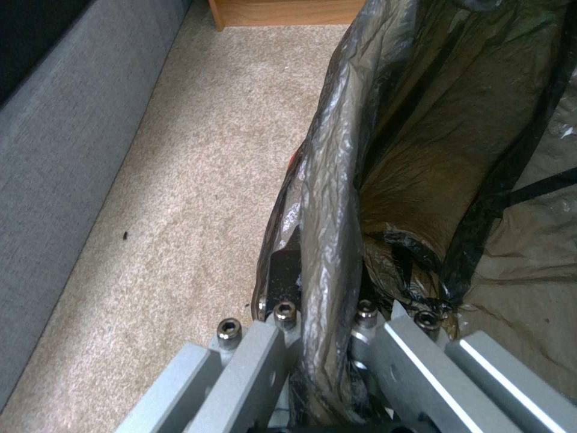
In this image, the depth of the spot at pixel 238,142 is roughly 60.5 cm.
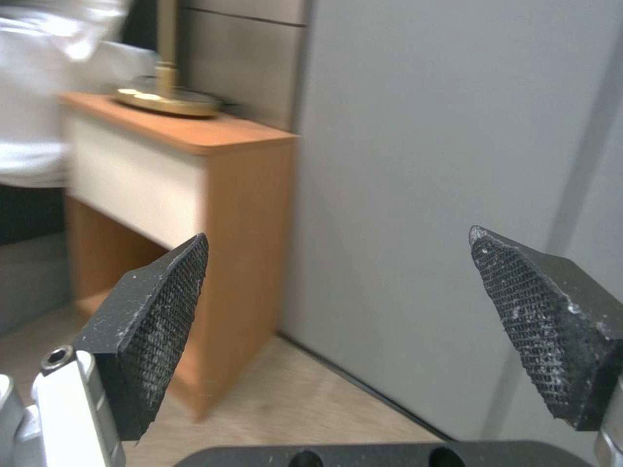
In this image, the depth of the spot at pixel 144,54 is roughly 71.9 cm.
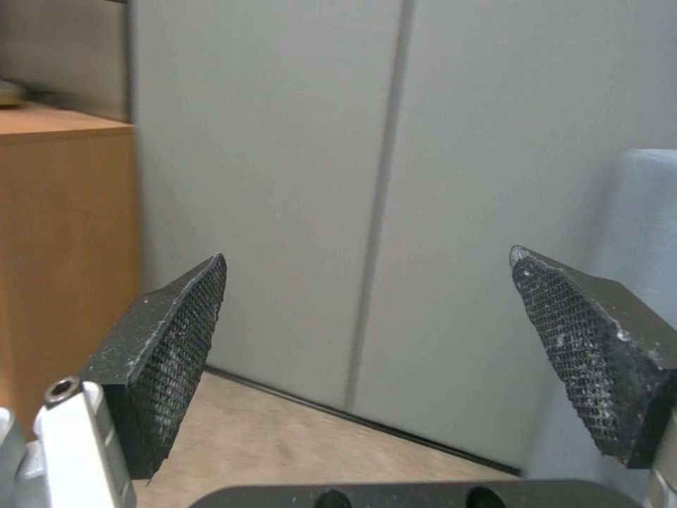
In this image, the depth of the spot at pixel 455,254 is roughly 67.4 cm.
